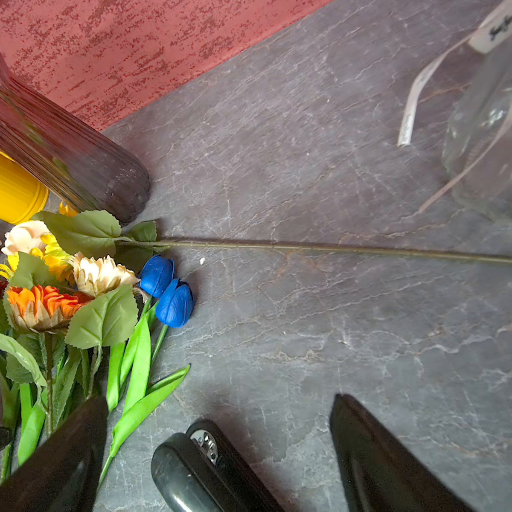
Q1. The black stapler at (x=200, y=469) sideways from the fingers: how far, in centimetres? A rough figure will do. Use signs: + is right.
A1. -1

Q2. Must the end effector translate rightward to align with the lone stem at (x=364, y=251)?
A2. Yes.

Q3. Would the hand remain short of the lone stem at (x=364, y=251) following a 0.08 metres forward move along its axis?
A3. Yes.

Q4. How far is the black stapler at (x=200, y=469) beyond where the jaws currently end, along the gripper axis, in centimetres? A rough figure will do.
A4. 5

